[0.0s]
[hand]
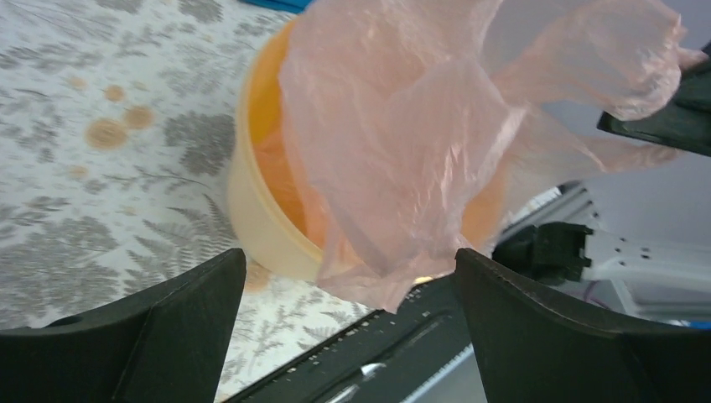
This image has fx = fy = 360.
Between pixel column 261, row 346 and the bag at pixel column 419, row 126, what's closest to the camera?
The bag at pixel column 419, row 126.
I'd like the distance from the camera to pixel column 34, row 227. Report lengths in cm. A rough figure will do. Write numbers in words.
Thirty-seven centimetres.
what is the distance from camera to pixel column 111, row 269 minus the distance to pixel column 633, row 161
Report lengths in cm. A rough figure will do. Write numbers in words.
Seventeen centimetres.
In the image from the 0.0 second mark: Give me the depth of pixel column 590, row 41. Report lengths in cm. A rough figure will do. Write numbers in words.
Nineteen centimetres.
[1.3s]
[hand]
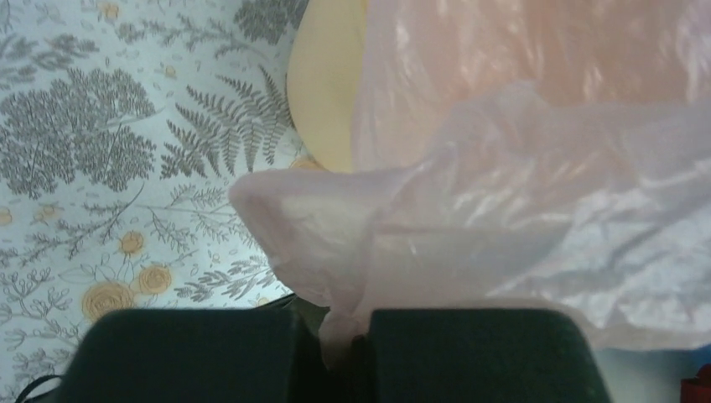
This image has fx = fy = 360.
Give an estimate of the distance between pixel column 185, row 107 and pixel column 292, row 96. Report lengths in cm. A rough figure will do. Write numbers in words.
Ten centimetres.
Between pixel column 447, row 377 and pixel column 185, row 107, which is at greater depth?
Pixel column 185, row 107.
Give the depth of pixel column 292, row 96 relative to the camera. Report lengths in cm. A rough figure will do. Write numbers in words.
Thirty-four centimetres.
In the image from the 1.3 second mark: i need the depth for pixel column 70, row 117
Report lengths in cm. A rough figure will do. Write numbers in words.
Thirty centimetres.
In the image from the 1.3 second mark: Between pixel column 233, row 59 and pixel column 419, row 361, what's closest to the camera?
Pixel column 419, row 361.
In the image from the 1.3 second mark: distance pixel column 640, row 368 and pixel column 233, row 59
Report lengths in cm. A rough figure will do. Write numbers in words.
Seventy-eight centimetres.
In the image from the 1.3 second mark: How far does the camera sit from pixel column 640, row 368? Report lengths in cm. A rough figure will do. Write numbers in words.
Sixty-one centimetres.
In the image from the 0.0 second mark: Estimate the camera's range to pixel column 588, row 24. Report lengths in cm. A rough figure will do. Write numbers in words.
Nineteen centimetres.
